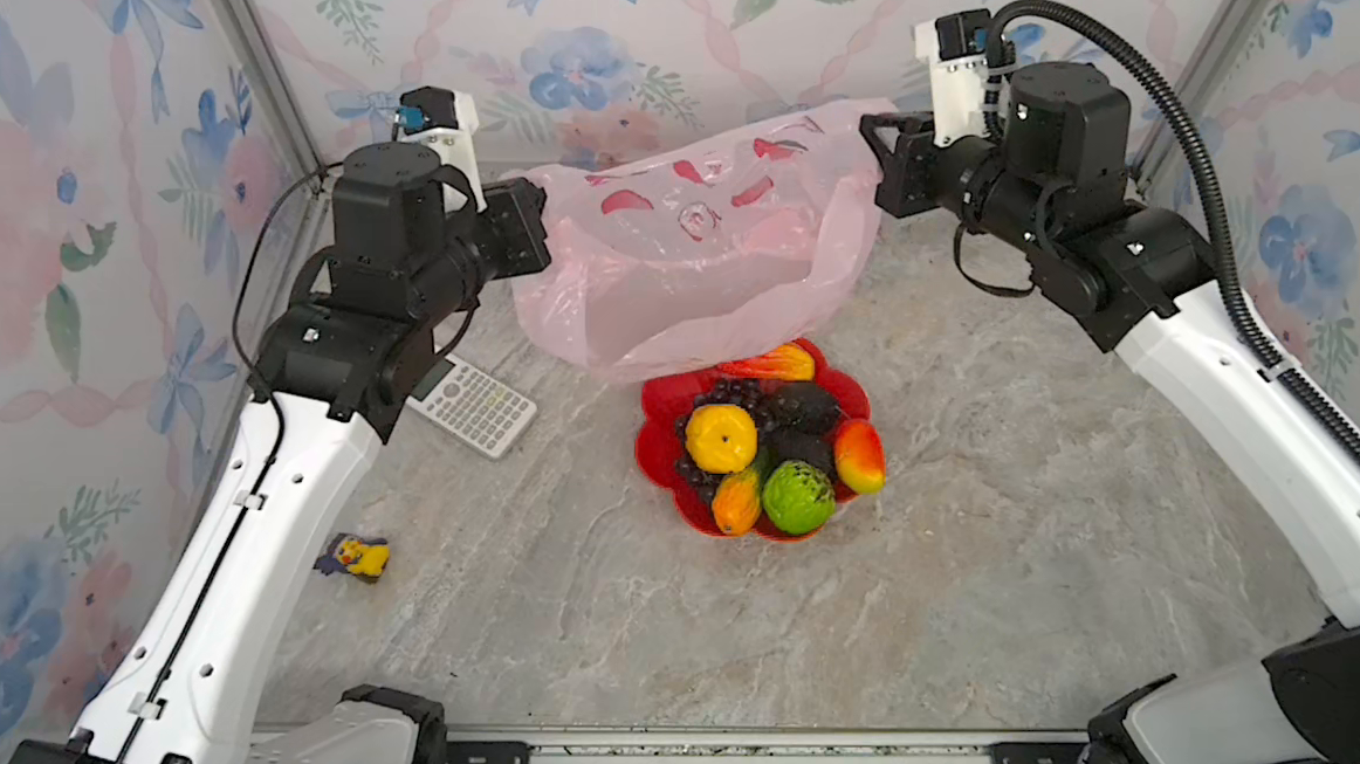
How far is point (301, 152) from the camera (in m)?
1.230
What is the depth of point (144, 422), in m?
0.892
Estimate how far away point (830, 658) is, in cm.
83.3
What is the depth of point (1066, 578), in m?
0.881
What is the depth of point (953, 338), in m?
1.073
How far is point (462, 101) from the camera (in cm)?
63.9
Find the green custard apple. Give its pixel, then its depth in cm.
(796, 496), 83.0 cm
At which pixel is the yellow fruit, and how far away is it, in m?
(721, 438), 0.866 m
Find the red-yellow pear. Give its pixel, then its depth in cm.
(859, 452), 88.0 cm
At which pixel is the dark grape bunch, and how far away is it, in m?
(750, 393), 0.973 m
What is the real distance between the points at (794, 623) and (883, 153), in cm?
46.5
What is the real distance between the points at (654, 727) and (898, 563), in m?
0.288
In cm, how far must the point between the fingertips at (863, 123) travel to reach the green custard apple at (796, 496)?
35.6
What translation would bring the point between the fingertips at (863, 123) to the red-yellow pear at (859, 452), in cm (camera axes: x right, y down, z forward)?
2.8, 30.8, 14.9
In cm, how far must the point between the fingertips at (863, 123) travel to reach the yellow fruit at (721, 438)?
34.0
